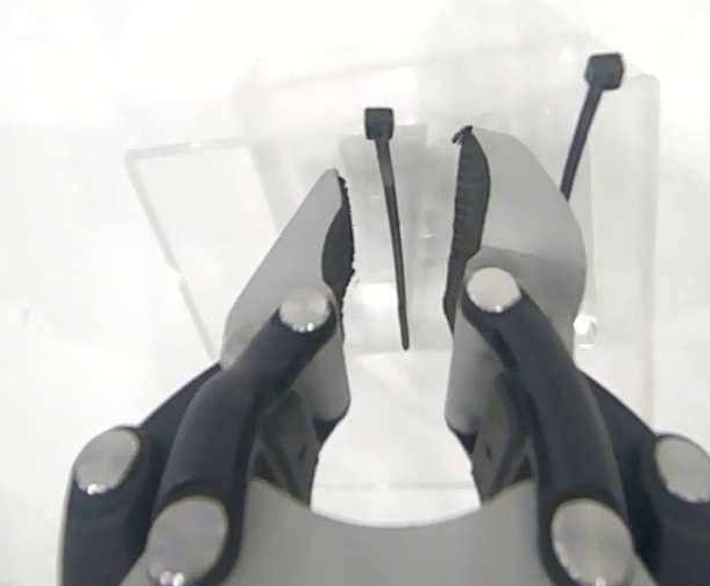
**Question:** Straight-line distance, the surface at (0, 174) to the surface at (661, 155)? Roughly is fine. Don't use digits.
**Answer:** Eighteen centimetres.

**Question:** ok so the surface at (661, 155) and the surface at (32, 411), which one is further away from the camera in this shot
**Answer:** The surface at (32, 411).

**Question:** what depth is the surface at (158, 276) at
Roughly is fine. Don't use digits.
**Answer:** Seventeen centimetres.

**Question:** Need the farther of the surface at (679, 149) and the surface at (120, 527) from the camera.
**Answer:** The surface at (679, 149).

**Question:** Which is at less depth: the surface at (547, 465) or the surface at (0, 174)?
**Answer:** The surface at (547, 465).

